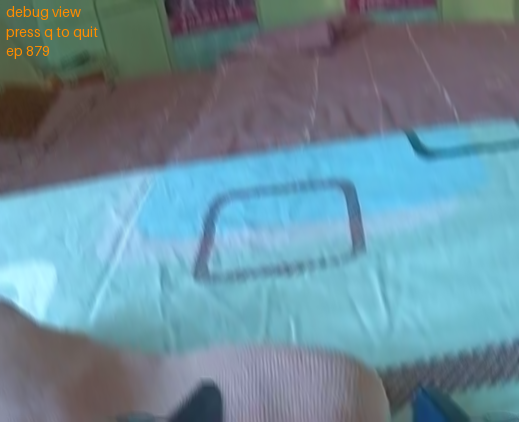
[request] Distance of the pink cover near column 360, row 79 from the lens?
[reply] 133.8 cm.
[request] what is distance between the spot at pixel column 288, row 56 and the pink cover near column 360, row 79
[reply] 32.9 cm.
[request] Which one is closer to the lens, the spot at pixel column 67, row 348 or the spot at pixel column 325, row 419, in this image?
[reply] The spot at pixel column 325, row 419.
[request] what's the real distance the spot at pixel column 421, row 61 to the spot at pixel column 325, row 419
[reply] 134.5 cm.
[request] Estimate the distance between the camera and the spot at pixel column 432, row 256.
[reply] 31.0 cm.
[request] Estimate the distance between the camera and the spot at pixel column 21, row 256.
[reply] 41.1 cm.
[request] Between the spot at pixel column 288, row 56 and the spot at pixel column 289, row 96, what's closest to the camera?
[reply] The spot at pixel column 289, row 96.
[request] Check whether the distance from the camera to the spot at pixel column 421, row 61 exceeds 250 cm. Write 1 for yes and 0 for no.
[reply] 0
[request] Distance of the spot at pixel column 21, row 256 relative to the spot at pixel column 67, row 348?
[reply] 18.3 cm.
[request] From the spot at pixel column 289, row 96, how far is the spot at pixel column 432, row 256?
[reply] 104.1 cm.
